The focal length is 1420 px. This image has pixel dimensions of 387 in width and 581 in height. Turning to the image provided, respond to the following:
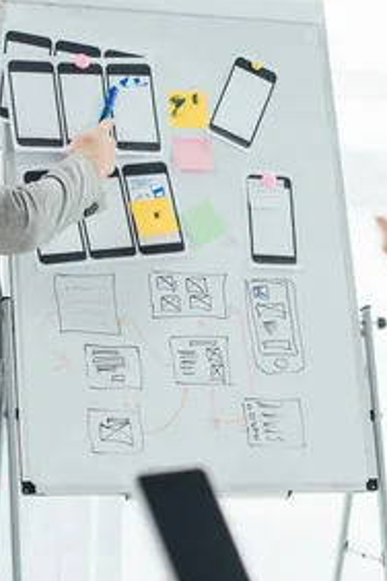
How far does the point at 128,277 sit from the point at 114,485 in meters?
0.39

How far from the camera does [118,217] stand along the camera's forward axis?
8.69 feet

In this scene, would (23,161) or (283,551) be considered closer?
(23,161)

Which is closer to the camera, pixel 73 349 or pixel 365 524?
pixel 73 349

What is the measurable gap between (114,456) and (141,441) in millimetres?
56

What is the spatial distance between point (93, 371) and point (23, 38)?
0.64 metres

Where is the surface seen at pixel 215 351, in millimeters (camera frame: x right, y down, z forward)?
(40, 112, 2615)

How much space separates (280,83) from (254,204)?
254mm

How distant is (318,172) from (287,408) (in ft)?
1.55

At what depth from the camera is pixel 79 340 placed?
2574mm

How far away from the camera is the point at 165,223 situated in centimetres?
266

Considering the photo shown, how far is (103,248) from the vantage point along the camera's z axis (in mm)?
2632

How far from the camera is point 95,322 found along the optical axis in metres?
2.59

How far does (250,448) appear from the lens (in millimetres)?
2574

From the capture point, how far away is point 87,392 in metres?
2.55

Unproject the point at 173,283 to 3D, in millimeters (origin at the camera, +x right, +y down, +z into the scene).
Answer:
(-36, -13, 2635)

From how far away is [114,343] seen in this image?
2583 millimetres

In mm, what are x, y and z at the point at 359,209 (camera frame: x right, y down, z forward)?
(370, -181, 3179)

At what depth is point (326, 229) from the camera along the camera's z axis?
8.94 ft

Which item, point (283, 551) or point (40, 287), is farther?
point (283, 551)

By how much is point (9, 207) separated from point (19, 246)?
73mm
